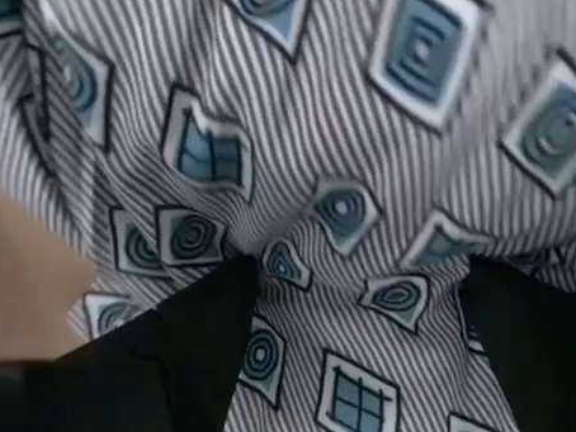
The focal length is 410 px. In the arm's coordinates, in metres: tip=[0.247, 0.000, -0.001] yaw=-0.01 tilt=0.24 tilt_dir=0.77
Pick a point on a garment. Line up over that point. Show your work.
Garment: pixel (362, 129)
Where the gripper would land: (365, 275)
Offset right in the picture ≈ -0.007 m
Offset up in the picture ≈ 0.038 m
Picture right, in the arm's axes = (cos(yaw), sin(yaw)) = (cos(-0.01), sin(-0.01)) = (1.000, -0.010)
Picture up, in the arm's axes = (-sin(yaw), cos(yaw)) = (0.010, 1.000)
Move = offset right × picture right + offset up × picture up = -0.007 × (1.000, -0.010) + 0.038 × (0.010, 1.000) = (-0.007, 0.038) m
Target = tip + move = (0.247, 0.000) + (-0.007, 0.038) = (0.240, 0.038) m
Distance to move = √((-0.007)² + 0.038²) = 0.039 m
Lined up before moving (within 0.02 m)? 0.039 ≥ 0.02, so no
